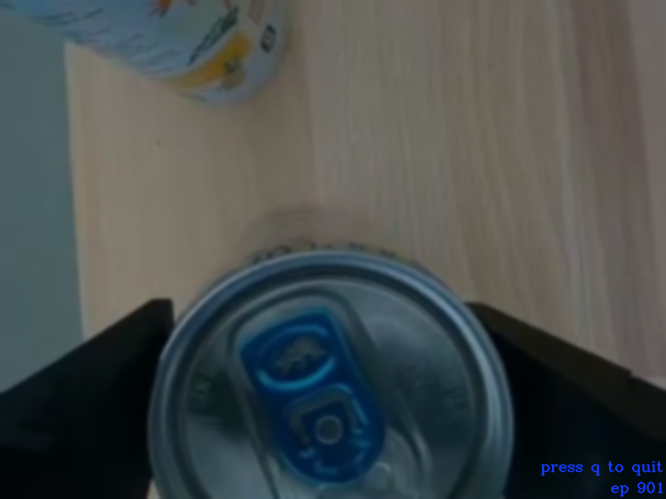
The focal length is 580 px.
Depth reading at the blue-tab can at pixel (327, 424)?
3 in
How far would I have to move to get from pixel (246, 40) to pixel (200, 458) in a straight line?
6 in
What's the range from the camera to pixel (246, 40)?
7 in
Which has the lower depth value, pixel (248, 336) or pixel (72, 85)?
Pixel (248, 336)
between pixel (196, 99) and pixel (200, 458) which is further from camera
Pixel (196, 99)
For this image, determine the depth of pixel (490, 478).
3 in
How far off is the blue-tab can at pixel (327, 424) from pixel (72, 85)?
8 in
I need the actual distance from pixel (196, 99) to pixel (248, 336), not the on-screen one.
6 in
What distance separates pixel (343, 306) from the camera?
3 in
